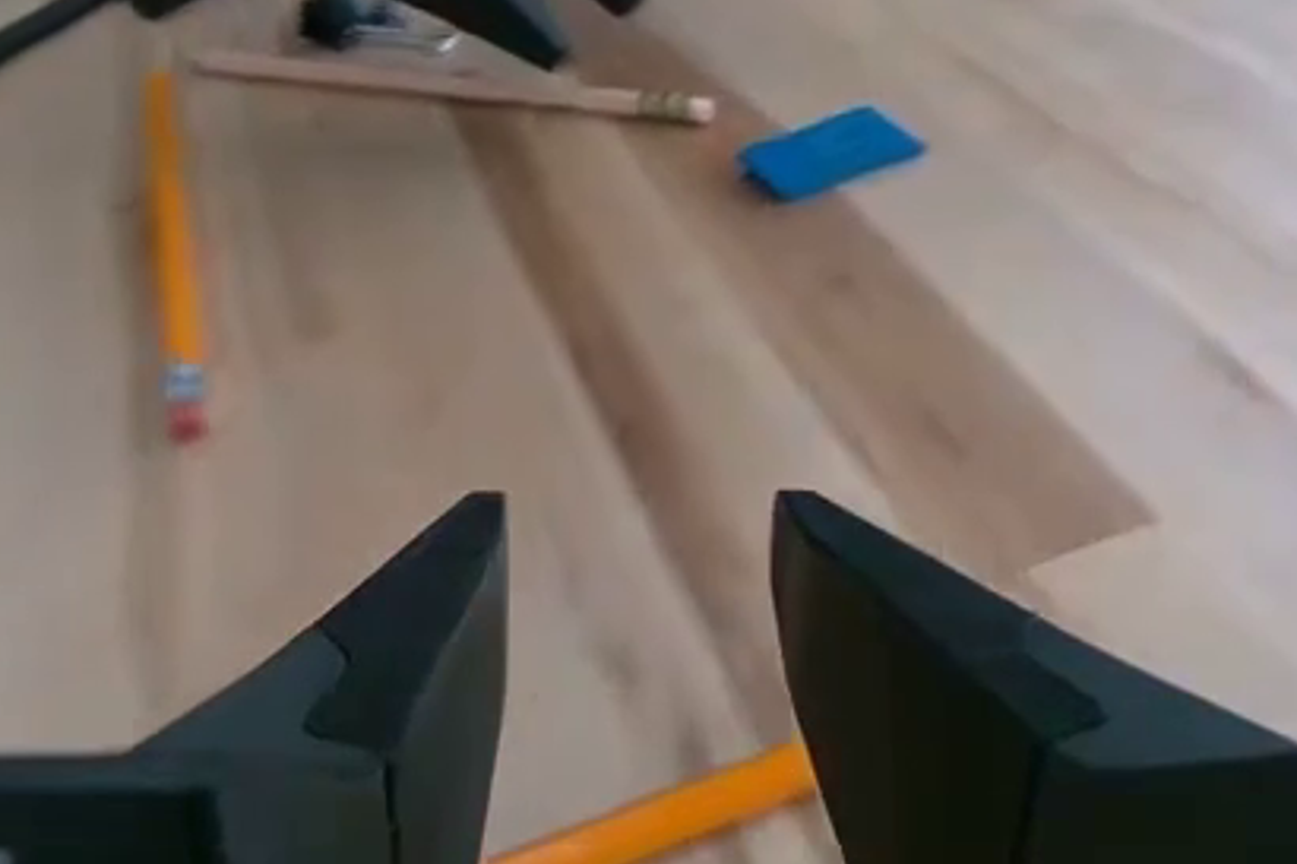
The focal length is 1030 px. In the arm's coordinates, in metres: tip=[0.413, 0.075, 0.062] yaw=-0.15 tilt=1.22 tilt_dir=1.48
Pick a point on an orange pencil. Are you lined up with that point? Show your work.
Orange pencil: pixel (640, 837)
Where the gripper would land if lowered straight down: (698, 818)
Gap right in the image ≈ -0.009 m
Gap up in the image ≈ -0.002 m
Image right, in the arm's axes = (cos(yaw), sin(yaw)) = (cos(-0.15), sin(-0.15)) = (0.989, -0.149)
Image up, in the arm's axes = (-sin(yaw), cos(yaw)) = (0.149, 0.989)
Move = gap right · image right + gap up · image up = -0.009 · (0.989, -0.149) + (-0.002) · (0.149, 0.989) = (-0.009, -0.001) m
New position = tip + move = (0.413, 0.075) + (-0.009, -0.001) = (0.404, 0.074) m
Distance to move = √((-0.009)² + (-0.001)²) = 0.009 m
Lined up (within 0.02 m)? 0.009 < 0.02, so yes
